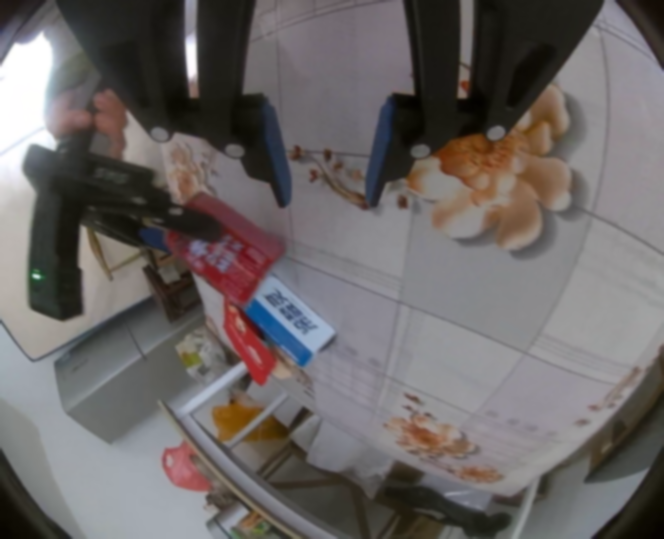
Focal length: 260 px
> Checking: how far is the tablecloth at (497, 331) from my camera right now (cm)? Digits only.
13.5
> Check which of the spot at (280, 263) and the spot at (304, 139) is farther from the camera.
spot at (280, 263)
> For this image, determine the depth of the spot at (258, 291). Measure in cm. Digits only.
24.2
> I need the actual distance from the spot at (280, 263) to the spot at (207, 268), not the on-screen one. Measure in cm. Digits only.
7.7
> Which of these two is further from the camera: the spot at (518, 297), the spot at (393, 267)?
spot at (393, 267)
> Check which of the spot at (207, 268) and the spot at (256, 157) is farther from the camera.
spot at (207, 268)
